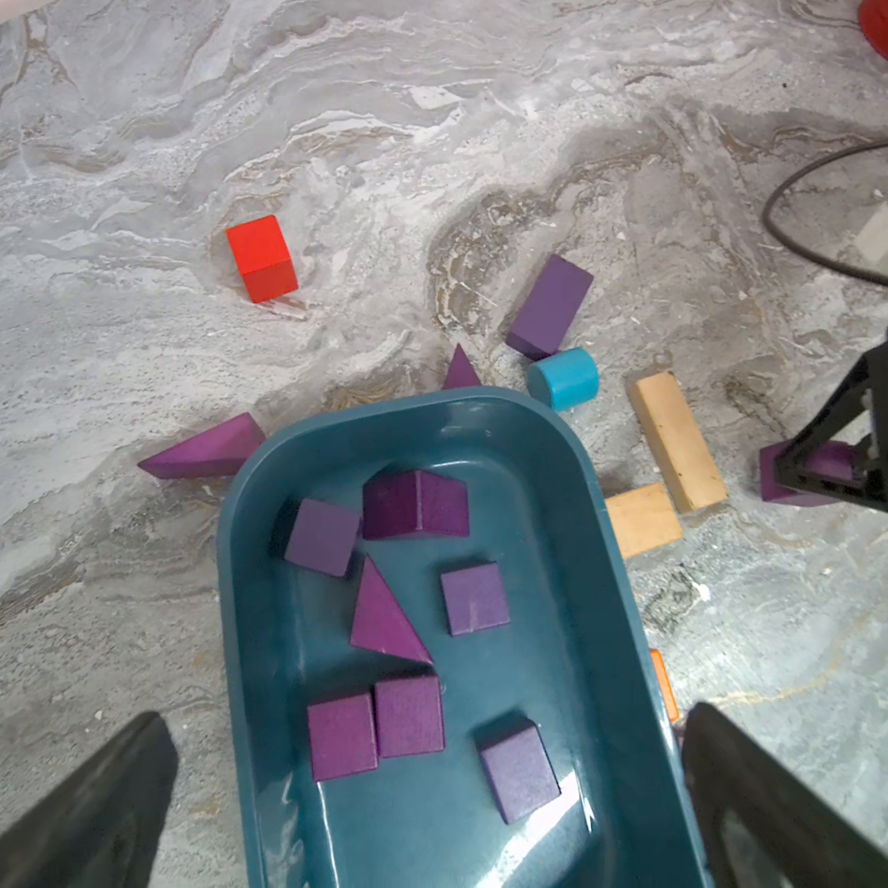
Input: If the camera image were accidentally flipped horizontally twice, which side of the gripper would the blue cylinder @ 565,375 be on, right or left?
Output: Right
Input: Scanning the camera image from right to left, does the blue cylinder @ 565,375 show up later than the gripper?
Output: No
